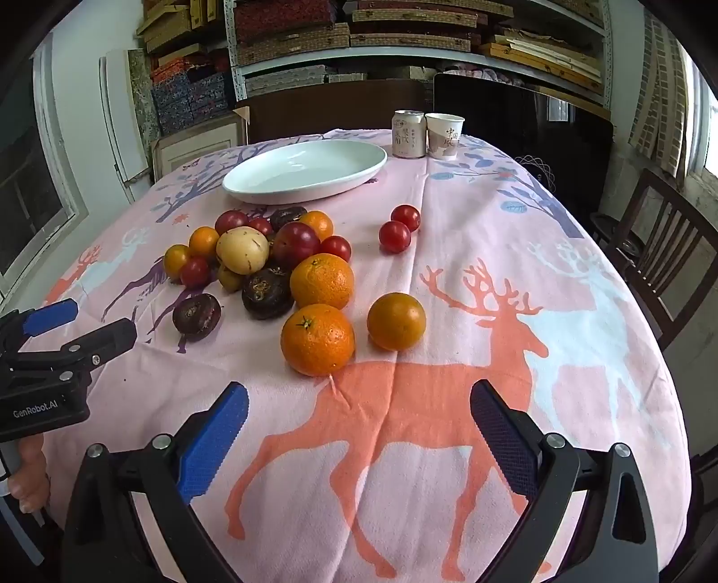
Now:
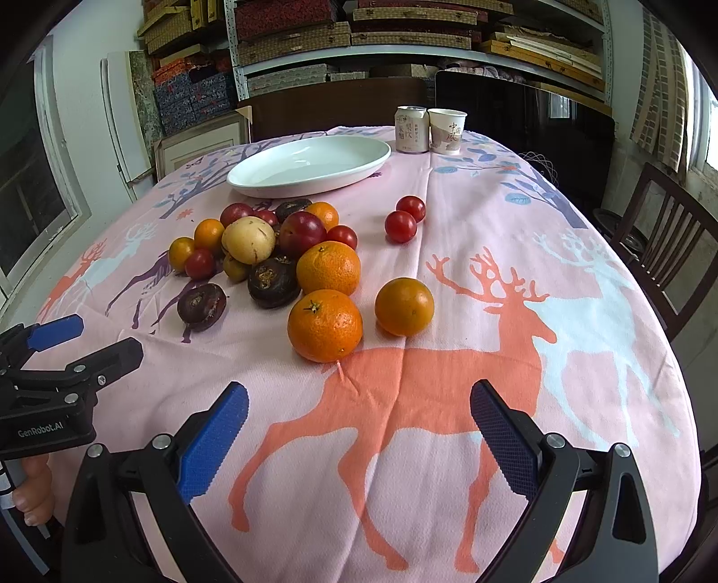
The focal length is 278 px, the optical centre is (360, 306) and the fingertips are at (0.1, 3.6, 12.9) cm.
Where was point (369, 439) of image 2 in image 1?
[360, 452]
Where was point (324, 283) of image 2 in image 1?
[317, 297]
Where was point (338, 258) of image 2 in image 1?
[331, 272]
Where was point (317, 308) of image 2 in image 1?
[310, 324]
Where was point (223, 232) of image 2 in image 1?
[217, 241]
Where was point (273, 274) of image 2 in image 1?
[266, 285]
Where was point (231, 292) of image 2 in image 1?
[226, 302]
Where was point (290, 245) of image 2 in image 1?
[284, 256]
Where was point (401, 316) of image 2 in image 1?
[393, 331]
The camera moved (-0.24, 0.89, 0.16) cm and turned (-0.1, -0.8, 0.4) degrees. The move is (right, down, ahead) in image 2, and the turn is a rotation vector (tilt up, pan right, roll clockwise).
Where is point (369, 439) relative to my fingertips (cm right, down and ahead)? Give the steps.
Same point in image 1: (360, 452)
Lens distortion: too large to triangulate
Depth by eye ≈ 13.3 cm
Right of the camera ≈ 0.5 cm
Down from the camera ≈ 7.0 cm
From the fingertips = (right, down, depth) - fingertips = (0.5, 7.0, 13.3) - (0.1, 3.6, 12.9) = (0.4, 3.4, 0.4) cm
Between the fingers? no
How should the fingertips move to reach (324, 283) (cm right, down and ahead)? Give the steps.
Same point in image 1: (317, 297)
Lens distortion: small
With the camera's turn undone = (317, 297) rotated by (0.1, 0.8, -0.4) degrees = (321, 297)
Parallax in y = 297 - 283 = 14 px
Pixels from centre = 297 - 306 = -9 px
Depth = (focal length × move down - pixels from centre × move ahead) / parallax = (278 × 0.89 - (-9) × 0.16) / 14 = (247.42 - (-1.44)) / 14 = 248.86 / 14 = 17.8 cm
Right of the camera = (x - centre x) × depth / focal length = (324 - 360) × 17.8 / 278 = -2.3 cm
Down from the camera = (y - centre y) × depth / focal length = (283 - 306) × 17.8 / 278 = -1.5 cm
From the fingertips = (right, down, depth) - fingertips = (-2.3, -1.5, 17.8) - (0.1, 3.6, 12.9) = (-2.4, -5.1, 4.9) cm
Between the fingers? no
